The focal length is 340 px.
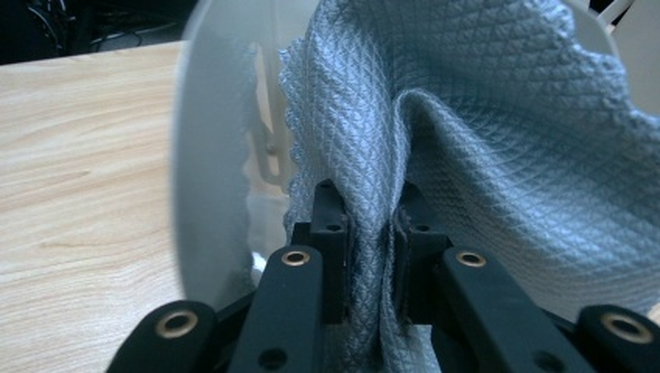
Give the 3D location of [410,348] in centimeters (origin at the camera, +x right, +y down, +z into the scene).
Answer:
(2.0, 4.1, 8.4)

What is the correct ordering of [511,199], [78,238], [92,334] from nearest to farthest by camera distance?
[511,199] → [92,334] → [78,238]

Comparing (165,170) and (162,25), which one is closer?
(165,170)

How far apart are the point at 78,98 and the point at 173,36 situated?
153.0cm

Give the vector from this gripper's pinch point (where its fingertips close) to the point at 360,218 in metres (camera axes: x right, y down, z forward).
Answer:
(-0.003, 0.002, -0.026)

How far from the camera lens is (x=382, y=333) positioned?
0.277 ft

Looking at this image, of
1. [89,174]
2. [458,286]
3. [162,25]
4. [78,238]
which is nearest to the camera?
[458,286]

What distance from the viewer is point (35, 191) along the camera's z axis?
0.238 m

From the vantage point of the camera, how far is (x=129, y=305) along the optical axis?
0.632 feet

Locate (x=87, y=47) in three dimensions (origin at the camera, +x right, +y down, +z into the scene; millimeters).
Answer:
(-1047, -605, 1453)

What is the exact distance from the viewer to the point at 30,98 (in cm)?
29.9

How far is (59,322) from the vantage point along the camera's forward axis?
0.185 metres

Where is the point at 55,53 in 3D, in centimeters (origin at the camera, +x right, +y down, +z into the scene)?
(-102.0, -49.6, 124.7)

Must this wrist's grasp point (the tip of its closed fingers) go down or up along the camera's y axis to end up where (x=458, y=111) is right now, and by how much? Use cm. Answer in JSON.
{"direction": "up", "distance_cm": 2.9}

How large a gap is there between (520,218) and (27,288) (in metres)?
0.256

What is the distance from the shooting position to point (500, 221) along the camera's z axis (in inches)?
3.71

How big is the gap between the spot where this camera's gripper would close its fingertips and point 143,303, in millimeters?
156

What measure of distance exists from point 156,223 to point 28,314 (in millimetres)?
80

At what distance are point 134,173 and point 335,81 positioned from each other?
22.1 centimetres

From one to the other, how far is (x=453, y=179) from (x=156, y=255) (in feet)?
0.622

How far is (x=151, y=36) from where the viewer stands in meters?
1.590

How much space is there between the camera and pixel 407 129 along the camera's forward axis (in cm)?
10.0

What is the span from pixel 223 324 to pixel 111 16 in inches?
82.52

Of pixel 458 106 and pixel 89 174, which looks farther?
pixel 89 174

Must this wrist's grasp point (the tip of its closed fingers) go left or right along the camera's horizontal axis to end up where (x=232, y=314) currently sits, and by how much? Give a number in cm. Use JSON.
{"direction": "left", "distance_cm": 3.0}

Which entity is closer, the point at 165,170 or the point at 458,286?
the point at 458,286

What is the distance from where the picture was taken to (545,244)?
8.9cm
